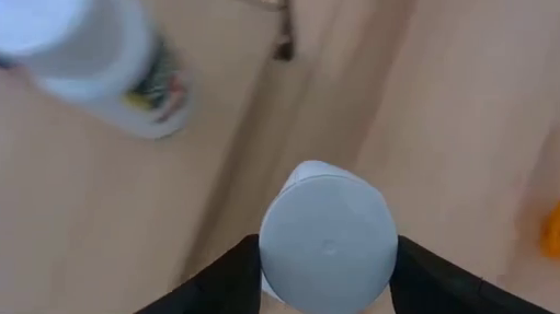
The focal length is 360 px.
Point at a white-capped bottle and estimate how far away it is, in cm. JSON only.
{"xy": [93, 53], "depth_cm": 11.9}
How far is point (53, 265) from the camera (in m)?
0.20
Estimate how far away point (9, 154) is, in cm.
20.2
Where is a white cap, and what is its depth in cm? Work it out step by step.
Position in the image: (328, 241)
Edges: (297, 307), (361, 179)
Size in the image = √((361 − 297)² + (307 − 179)²) = 143 px
Real size ≈ 3.9 cm
Depth = focal length × real size ÷ size in the image = 360 × 3.9 ÷ 143 = 9.8 cm
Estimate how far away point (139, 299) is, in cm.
19.1
